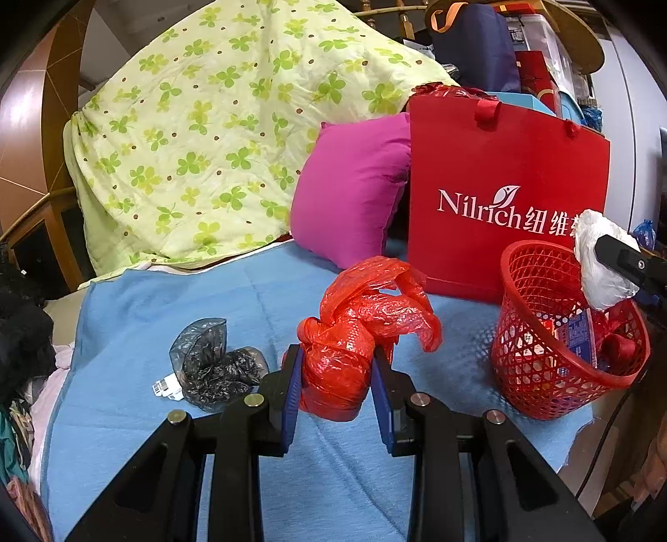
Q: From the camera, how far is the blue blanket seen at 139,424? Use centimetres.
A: It's 24.6 cm away.
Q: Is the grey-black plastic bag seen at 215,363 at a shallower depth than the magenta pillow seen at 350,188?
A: yes
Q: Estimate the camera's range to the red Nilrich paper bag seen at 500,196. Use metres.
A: That's 0.273 m.
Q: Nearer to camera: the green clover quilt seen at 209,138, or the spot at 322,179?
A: The spot at 322,179, I think.
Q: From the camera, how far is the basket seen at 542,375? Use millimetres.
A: Depth: 171 mm.
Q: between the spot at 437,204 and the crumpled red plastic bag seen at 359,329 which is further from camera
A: Farther: the spot at 437,204
